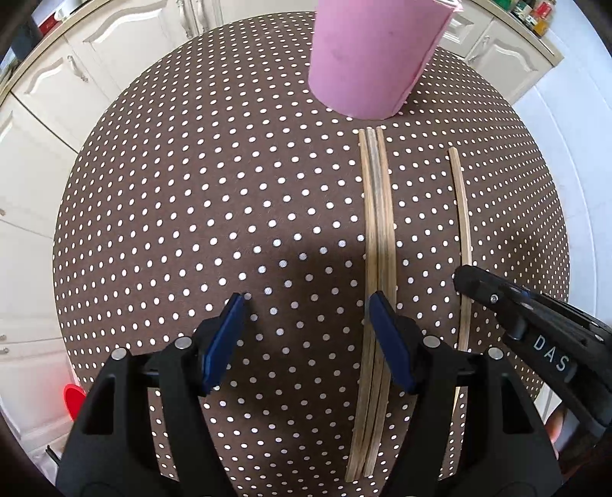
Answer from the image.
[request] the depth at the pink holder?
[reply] That's 3.8 inches.
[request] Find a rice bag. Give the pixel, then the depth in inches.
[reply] The camera can't see the rice bag from here.
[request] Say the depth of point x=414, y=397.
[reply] Approximately 4.6 inches.
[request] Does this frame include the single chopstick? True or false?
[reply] true
